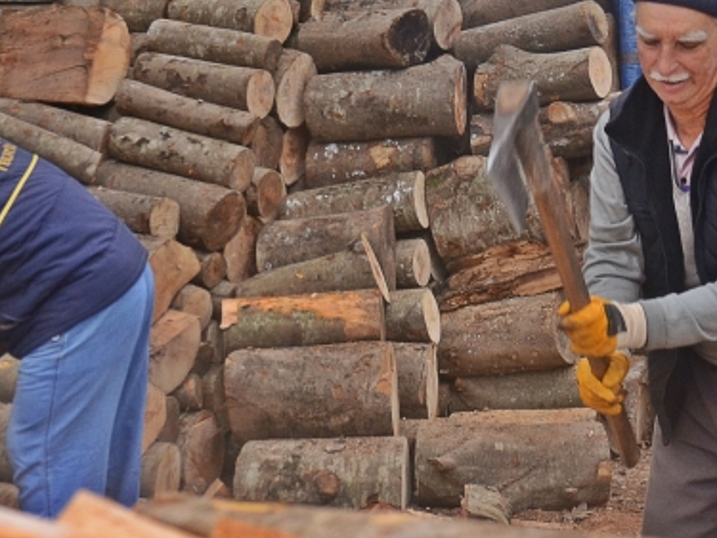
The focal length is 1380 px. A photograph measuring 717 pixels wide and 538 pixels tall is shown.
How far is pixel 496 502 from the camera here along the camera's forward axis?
6.09m

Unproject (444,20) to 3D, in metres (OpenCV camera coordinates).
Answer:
(0.44, -1.30, 7.39)

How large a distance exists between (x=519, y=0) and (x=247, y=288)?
7.38 ft

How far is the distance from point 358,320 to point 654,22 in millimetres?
3269

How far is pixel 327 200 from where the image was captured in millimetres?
7002

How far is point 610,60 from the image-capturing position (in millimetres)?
7476

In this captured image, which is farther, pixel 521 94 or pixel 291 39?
pixel 291 39

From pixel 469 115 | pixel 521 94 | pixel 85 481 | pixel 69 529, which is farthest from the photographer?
pixel 469 115

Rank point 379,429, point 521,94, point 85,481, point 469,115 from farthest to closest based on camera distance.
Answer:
1. point 469,115
2. point 379,429
3. point 85,481
4. point 521,94

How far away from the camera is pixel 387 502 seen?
5.97m

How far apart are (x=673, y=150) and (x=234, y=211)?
339cm

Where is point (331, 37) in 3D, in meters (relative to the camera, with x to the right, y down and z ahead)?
(-0.14, -1.20, 7.25)

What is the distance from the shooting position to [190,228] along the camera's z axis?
6.58 meters

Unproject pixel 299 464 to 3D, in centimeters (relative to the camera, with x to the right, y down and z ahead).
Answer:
(-26, 86, 604)

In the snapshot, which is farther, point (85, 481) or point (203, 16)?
point (203, 16)

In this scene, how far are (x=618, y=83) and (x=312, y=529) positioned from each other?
19.4ft

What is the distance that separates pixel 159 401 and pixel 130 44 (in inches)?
85.8

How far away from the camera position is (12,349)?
438cm

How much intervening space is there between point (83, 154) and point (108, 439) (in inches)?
102

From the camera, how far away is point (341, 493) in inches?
236

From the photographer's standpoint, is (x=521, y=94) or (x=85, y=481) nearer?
(x=521, y=94)

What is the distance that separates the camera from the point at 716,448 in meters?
3.70

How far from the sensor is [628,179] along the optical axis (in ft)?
12.0
